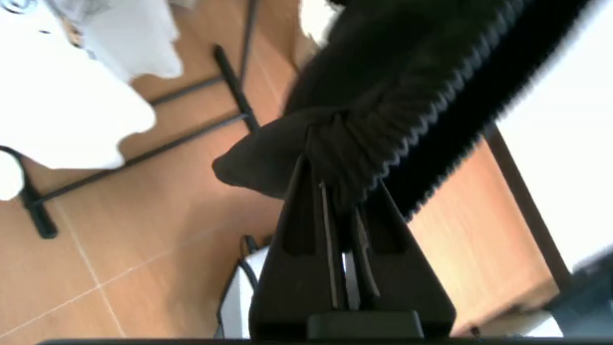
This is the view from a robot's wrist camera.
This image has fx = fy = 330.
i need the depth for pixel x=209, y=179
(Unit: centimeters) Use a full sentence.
The distance between the lens and pixel x=209, y=179 is 119.2 cm.
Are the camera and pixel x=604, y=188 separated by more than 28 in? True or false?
True.
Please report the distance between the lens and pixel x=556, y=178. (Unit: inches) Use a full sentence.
Seen from the camera, pixel x=556, y=178 lies at a depth of 52.5 in.
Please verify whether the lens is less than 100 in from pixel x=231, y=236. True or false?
True.
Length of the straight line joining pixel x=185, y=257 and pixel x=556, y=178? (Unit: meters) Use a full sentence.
As the crow flies, pixel x=185, y=257 to pixel x=556, y=178 is 1.484 m.
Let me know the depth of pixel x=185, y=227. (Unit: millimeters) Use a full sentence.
In camera coordinates, pixel x=185, y=227 has a depth of 1152 mm.
